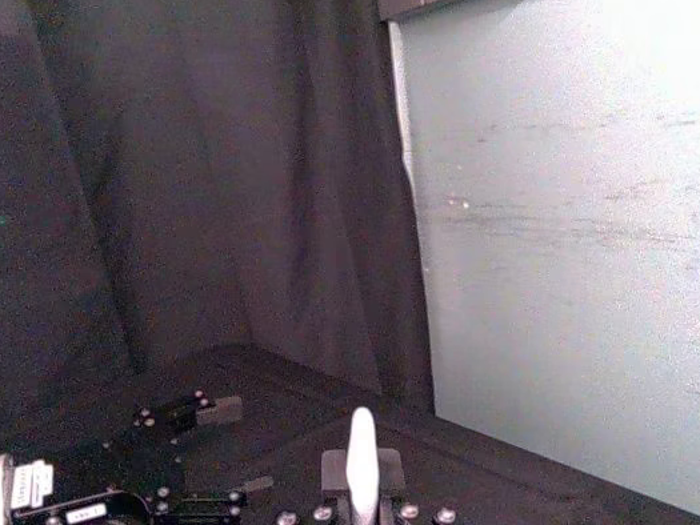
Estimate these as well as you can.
Work out how far the handle at (362, 477) is from the dark curtain at (167, 151). 69.1 centimeters
How far away does the dark curtain at (167, 151) sit from the point where this was shot? 73.9 centimeters
Is point (667, 433) farther from the camera than the handle at (362, 477), or is it the other way around? point (667, 433)
What is the depth value of point (594, 481)? 43.6 centimeters
What's the straight distance from point (408, 96) over to point (594, 481)? 62.5 centimeters
